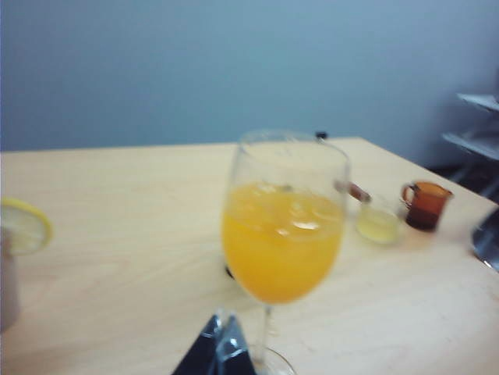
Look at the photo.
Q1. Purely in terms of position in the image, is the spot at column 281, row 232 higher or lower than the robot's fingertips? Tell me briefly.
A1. The spot at column 281, row 232 is higher in the image.

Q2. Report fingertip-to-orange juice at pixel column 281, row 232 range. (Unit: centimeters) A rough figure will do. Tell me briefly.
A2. My estimate: 10 cm.

